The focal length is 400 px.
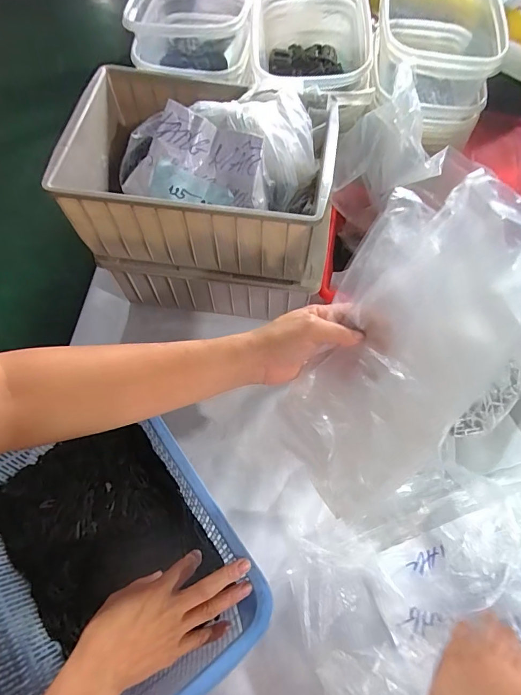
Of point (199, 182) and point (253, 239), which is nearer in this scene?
point (253, 239)

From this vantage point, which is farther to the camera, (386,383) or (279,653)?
(279,653)

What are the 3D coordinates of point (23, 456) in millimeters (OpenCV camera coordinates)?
(-293, 138, 498)

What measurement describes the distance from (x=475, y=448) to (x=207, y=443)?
0.371m

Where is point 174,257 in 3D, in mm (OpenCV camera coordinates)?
(-106, -109, 518)

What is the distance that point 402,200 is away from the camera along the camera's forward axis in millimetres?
369

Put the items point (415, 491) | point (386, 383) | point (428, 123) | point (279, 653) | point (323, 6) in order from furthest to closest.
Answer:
point (323, 6) → point (428, 123) → point (415, 491) → point (279, 653) → point (386, 383)

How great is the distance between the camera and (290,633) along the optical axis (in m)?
0.436

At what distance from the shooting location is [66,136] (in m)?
0.470

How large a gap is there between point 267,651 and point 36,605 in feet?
0.892

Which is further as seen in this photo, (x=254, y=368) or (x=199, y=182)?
(x=199, y=182)

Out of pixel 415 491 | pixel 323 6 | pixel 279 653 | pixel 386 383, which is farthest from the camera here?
pixel 323 6

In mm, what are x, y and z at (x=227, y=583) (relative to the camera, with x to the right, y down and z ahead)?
(-32, 231, 370)

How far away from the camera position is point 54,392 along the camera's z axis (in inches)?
12.22

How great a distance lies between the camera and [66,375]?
31.7cm

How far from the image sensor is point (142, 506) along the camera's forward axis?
0.477 meters

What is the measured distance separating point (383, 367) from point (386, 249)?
112mm

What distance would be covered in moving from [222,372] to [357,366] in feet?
0.414

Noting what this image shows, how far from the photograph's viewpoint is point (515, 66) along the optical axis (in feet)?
2.230

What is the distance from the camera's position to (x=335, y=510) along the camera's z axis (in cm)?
32.6

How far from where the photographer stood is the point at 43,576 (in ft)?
1.469

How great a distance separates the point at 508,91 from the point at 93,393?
0.837 m

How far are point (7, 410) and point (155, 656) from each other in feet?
0.813
